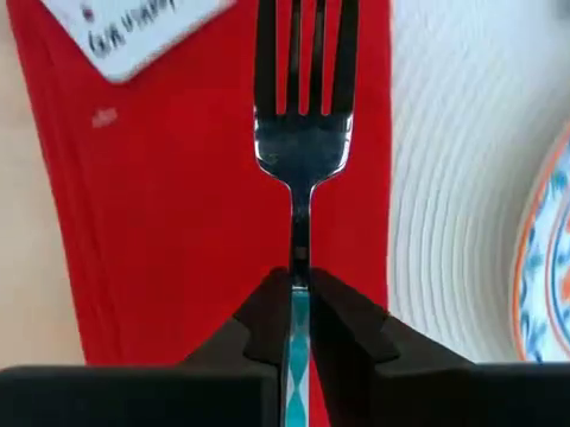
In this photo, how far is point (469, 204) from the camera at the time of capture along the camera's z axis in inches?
6.39

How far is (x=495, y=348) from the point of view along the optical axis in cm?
18.4

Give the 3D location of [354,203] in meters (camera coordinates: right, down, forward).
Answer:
(0.026, -0.004, 0.148)

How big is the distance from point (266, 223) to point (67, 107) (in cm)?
7.4

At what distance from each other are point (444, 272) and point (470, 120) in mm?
63

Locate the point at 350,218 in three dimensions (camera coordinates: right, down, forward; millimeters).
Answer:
(25, 2, 149)

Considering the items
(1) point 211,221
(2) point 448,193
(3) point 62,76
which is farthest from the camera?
(2) point 448,193

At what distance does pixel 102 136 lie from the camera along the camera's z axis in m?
0.117

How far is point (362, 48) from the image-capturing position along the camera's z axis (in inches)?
5.26

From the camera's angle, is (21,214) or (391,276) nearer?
(21,214)

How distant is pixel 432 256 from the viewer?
0.164m

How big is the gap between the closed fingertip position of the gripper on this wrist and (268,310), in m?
0.034

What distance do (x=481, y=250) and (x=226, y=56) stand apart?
0.131 meters

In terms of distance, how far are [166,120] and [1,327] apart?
0.330 feet

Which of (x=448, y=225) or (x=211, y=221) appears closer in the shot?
(x=211, y=221)

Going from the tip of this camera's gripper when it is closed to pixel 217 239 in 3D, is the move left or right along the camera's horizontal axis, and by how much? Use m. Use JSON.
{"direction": "left", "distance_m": 0.028}

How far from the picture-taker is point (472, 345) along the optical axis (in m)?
0.181

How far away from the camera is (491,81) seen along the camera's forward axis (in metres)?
0.150

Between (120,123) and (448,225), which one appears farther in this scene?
(448,225)

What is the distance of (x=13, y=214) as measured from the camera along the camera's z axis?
12.7cm

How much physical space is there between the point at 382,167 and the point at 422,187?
2.1 cm

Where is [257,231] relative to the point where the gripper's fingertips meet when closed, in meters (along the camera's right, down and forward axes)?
(-0.014, -0.013, 0.029)

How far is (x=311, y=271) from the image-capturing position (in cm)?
10.0

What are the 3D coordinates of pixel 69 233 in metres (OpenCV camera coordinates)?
(-0.071, 0.006, 0.123)

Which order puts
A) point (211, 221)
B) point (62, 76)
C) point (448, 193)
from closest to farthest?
point (62, 76) → point (211, 221) → point (448, 193)

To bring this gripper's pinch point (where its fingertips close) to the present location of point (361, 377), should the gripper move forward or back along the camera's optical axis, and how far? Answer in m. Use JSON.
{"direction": "back", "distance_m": 0.048}

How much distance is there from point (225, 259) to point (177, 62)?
0.222 ft
